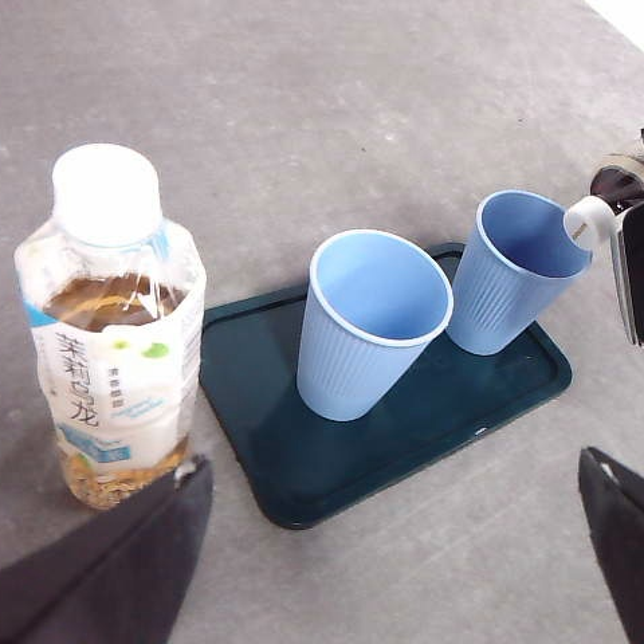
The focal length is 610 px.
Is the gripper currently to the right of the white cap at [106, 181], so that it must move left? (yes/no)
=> yes
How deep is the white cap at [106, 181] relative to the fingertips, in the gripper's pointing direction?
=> 9.7 cm
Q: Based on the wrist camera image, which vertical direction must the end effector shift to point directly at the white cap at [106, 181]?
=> up
